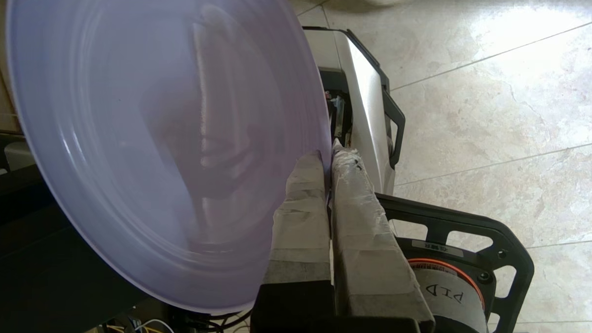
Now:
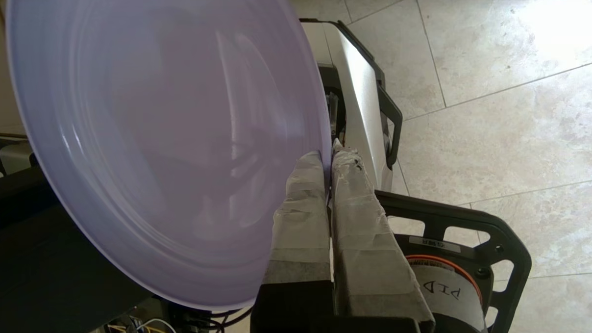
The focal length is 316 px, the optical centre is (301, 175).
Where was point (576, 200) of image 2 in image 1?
[467, 186]
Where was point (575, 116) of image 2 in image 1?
[458, 112]
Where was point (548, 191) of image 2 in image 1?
[444, 177]
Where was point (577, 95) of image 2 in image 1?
[457, 93]
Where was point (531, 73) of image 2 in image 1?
[419, 73]
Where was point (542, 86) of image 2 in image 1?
[429, 84]
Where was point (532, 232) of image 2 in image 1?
hidden
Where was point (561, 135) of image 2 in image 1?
[449, 128]
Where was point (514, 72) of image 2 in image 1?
[406, 72]
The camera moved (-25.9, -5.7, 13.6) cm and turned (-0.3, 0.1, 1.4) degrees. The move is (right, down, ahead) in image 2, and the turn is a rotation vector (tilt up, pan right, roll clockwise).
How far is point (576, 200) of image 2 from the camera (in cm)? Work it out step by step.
Match in image 1: (467, 186)
Lens distortion: small
Corrected for the turn = (467, 186) rotated by (0.3, -0.1, -1.4) degrees = (466, 180)
Disparity in x = 466 − 576 = -110 px
Pixels from centre = 466 − 301 = 165 px
Depth = (focal length × move right − pixels from centre × move ahead) / disparity = (316 × (-25.9) − 165 × 13.6) / (-110) = (-8184.4 − 2244) / (-110) = -10428.4 / (-110) = 94.8 cm
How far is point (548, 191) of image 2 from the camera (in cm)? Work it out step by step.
Match in image 1: (444, 177)
Lens distortion: small
Corrected for the turn = (444, 177) rotated by (0.3, -0.1, -1.4) degrees = (443, 172)
Disparity in x = 443 − 548 = -105 px
Pixels from centre = 443 − 301 = 142 px
Depth = (focal length × move right − pixels from centre × move ahead) / disparity = (316 × (-25.9) − 142 × 13.6) / (-105) = (-8184.4 − 1931.2) / (-105) = -10115.6 / (-105) = 96.3 cm
